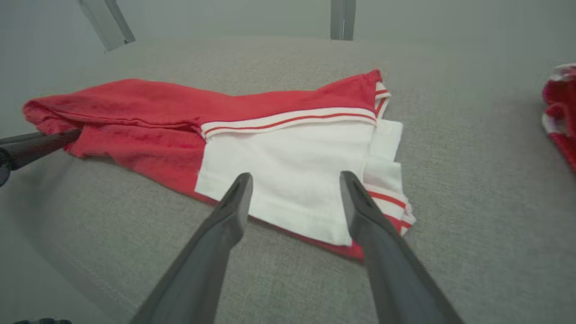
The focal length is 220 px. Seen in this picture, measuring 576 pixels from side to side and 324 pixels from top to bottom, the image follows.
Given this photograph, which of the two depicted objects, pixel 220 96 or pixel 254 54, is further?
pixel 254 54

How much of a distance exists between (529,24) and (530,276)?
681mm

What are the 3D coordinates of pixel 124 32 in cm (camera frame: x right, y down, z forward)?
(-77.3, -60.2, 102.3)

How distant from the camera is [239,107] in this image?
0.762 feet

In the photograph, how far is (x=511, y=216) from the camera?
0.496 ft

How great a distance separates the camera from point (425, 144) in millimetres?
199

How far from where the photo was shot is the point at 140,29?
3.283 ft

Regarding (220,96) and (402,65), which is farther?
(402,65)

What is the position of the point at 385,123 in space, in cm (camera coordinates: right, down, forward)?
(9.3, -3.5, 21.2)

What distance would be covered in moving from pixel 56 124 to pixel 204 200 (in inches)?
9.89

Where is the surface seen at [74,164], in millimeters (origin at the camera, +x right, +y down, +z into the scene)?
(-253, 7, 255)

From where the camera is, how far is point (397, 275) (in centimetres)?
6.1

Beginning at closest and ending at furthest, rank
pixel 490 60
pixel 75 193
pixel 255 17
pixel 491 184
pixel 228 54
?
1. pixel 491 184
2. pixel 75 193
3. pixel 490 60
4. pixel 228 54
5. pixel 255 17

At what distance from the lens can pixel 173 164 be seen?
0.666 feet

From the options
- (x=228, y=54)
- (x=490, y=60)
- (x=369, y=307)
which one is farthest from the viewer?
(x=228, y=54)

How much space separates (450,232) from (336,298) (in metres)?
0.090

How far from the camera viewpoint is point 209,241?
0.071 metres

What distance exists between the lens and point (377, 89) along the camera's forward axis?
8.89 inches

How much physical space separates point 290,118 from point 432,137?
133 millimetres

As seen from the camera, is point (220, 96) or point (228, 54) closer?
point (220, 96)

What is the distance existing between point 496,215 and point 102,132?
1.241ft

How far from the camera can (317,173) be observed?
0.552 ft

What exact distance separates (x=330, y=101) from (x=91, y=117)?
0.274 metres
